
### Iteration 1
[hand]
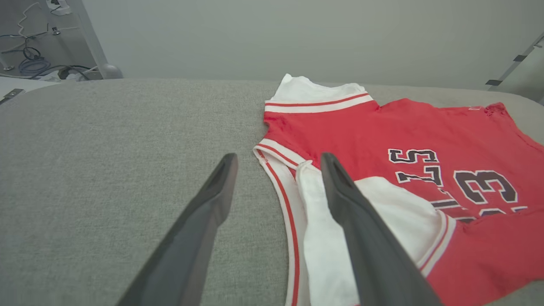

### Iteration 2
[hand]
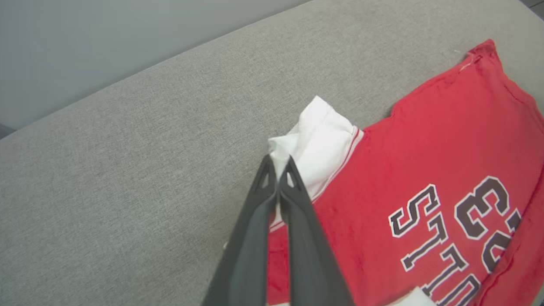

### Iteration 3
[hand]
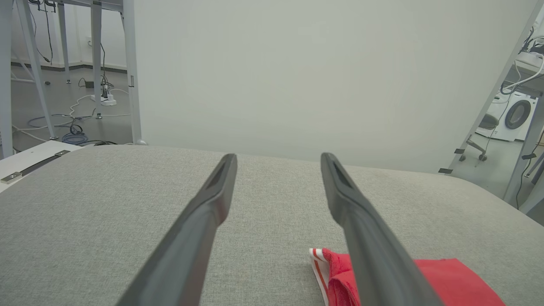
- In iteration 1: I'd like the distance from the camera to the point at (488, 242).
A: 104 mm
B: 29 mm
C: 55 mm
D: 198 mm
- D
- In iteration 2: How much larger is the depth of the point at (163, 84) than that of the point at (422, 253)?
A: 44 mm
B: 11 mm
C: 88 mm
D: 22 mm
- A
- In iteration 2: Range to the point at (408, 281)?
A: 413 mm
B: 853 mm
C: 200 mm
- C
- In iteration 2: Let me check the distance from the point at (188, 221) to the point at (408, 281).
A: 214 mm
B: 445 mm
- A
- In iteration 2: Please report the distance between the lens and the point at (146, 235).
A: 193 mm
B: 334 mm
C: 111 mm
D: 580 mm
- A
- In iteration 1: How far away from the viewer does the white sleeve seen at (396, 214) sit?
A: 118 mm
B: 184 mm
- B
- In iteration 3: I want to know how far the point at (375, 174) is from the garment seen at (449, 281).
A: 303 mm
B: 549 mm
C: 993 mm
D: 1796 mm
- A
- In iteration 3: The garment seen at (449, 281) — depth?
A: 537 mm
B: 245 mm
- B
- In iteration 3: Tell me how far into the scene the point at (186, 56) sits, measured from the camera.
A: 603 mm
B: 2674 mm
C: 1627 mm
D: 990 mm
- A
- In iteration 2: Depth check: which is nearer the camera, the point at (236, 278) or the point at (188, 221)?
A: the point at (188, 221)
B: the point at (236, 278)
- B
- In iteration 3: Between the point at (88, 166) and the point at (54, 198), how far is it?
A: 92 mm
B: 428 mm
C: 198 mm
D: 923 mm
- A
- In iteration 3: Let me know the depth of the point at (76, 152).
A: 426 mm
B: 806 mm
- A
